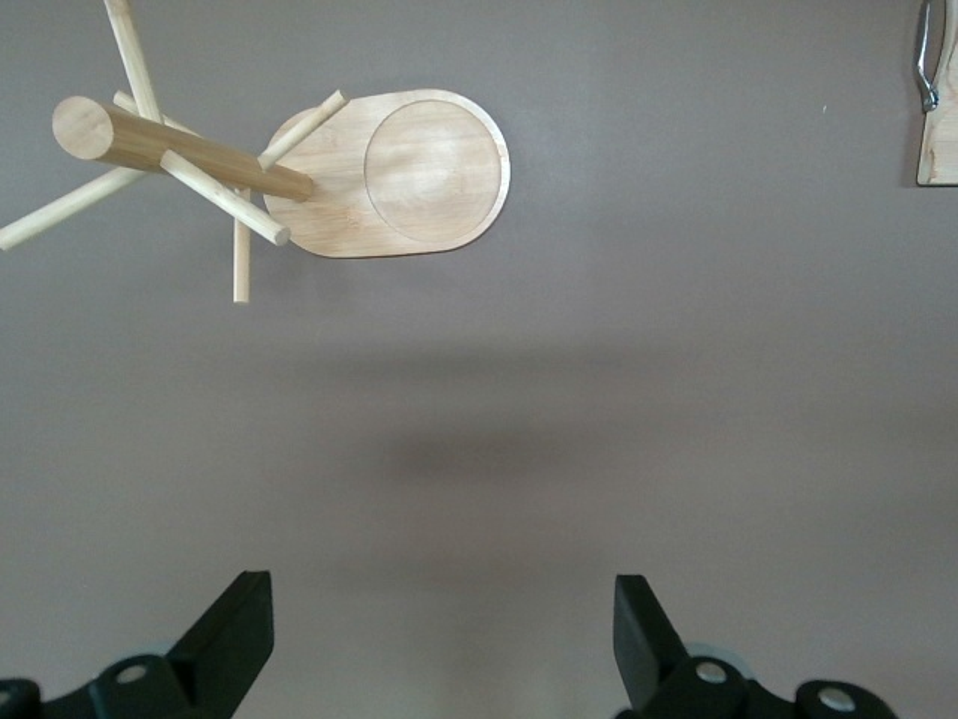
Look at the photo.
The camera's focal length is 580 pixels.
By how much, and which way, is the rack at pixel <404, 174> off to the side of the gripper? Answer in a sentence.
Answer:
The left-right offset of the rack at pixel <404, 174> with respect to the end effector is 5.7 cm left.
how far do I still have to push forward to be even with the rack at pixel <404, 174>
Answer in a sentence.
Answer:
The rack at pixel <404, 174> lies ahead of the gripper tips, along the gripper axis, by 34.5 cm.
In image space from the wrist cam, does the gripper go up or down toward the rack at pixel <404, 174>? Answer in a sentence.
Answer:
Going by the hand-eye camera, the hand must shift toward the rack at pixel <404, 174> up.
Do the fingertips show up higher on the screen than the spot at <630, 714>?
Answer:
Yes.
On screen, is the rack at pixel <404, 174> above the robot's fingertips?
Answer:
Yes.
